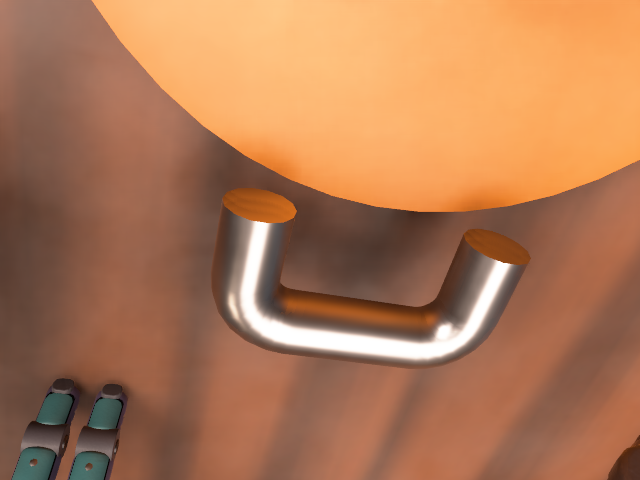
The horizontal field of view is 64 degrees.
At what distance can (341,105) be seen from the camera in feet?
0.35

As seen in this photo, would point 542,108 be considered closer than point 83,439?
Yes

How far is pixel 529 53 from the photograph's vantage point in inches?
4.15

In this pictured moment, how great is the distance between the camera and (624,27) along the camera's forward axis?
4.11 inches

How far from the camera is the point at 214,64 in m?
0.10

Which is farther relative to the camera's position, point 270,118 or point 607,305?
point 607,305

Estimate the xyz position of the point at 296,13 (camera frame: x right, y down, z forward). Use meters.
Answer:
(-0.004, -0.043, 0.098)

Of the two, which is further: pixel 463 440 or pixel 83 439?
pixel 463 440

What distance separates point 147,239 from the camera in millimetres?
145

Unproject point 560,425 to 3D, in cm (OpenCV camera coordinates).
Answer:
(9.5, 7.3, 20.2)

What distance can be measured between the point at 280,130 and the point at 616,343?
147mm

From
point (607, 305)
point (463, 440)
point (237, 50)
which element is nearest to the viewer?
point (237, 50)

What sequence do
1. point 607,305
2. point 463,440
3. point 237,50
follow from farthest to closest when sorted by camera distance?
point 463,440, point 607,305, point 237,50

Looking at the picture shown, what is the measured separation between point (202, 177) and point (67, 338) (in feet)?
0.23

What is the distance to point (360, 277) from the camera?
158mm

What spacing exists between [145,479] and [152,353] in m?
0.06

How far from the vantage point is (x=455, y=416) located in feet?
0.64

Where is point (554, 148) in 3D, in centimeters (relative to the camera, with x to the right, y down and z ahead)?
(5.3, -2.1, 11.7)

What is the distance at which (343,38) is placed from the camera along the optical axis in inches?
3.97

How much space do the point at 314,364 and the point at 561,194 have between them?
9.4 cm

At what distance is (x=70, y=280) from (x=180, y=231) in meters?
0.04

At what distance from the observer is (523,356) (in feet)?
0.59

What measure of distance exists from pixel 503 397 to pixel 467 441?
2.6 cm
